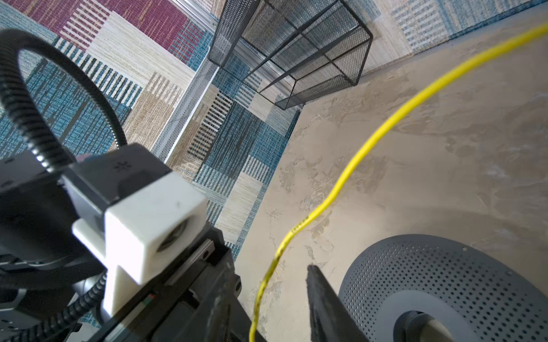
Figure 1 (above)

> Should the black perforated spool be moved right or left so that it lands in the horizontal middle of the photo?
left
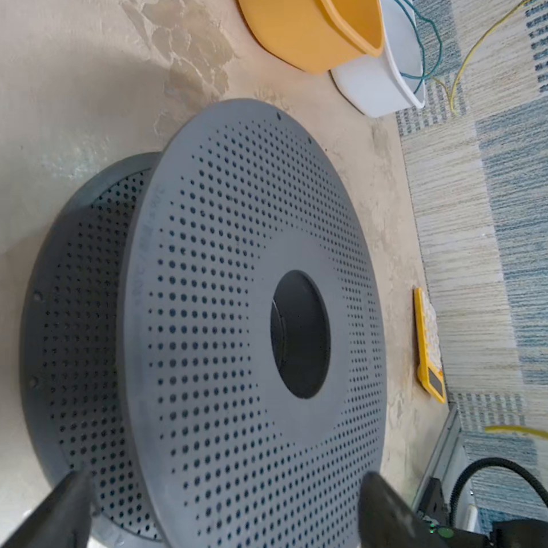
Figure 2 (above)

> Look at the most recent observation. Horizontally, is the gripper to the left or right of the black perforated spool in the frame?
right
